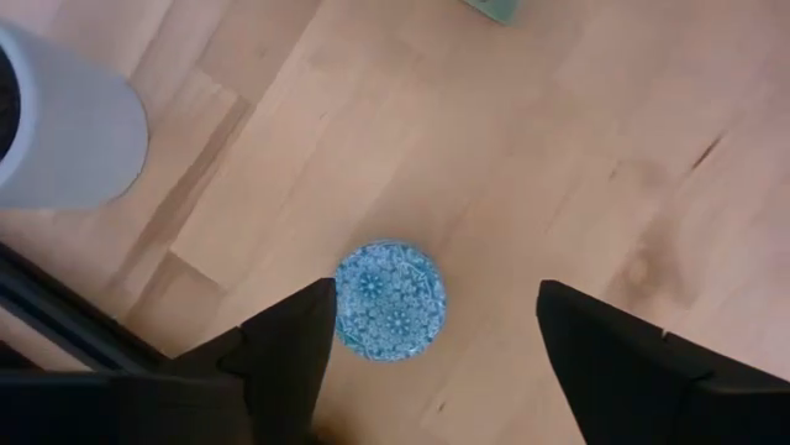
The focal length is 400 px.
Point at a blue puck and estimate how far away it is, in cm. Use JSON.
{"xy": [391, 300], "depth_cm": 20.7}
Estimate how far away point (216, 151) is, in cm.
24.8
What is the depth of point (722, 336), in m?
0.234
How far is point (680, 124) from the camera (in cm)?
23.1
